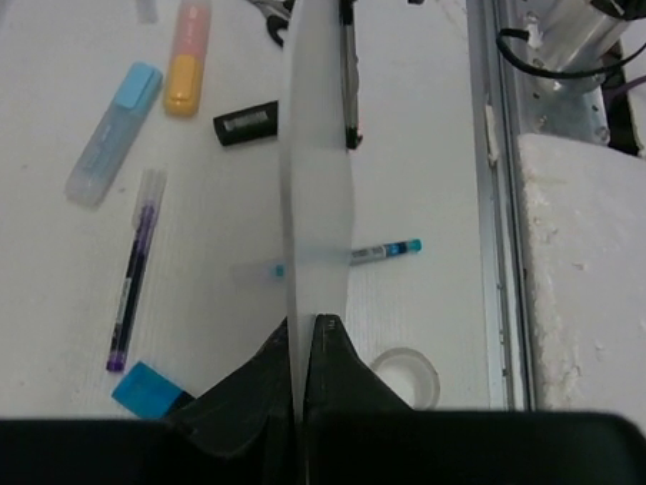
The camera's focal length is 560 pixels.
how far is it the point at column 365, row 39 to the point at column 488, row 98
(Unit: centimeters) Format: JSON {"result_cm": 12.1}
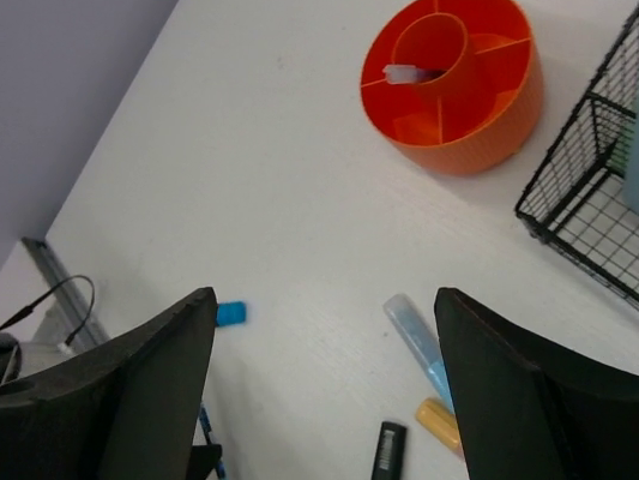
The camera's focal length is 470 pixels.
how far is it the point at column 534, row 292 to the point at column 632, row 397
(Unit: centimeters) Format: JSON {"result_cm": 36.9}
